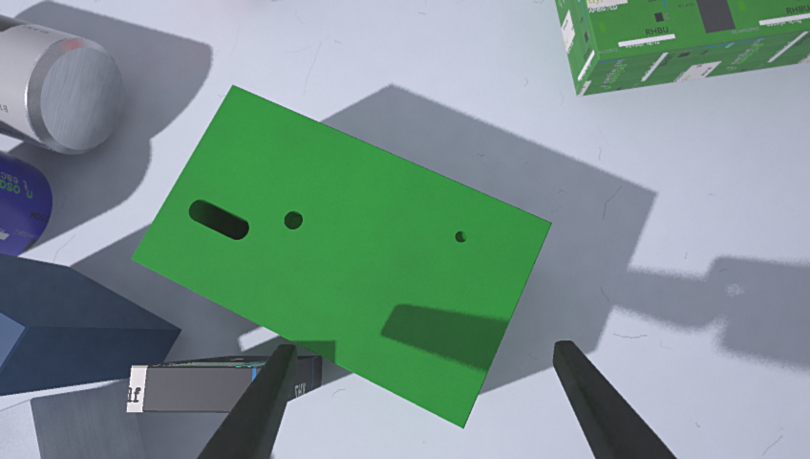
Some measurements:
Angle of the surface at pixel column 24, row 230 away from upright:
2 degrees
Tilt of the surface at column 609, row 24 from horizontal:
0 degrees
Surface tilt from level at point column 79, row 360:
90 degrees
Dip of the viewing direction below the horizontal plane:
77 degrees
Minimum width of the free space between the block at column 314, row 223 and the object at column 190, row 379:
9 millimetres
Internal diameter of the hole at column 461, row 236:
5 millimetres
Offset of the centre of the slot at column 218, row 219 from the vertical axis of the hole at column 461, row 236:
107 millimetres
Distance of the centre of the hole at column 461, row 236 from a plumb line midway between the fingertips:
50 millimetres
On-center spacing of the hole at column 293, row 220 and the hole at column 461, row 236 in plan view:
74 millimetres
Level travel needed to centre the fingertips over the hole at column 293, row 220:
81 millimetres
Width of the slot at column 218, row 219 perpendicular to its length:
10 millimetres
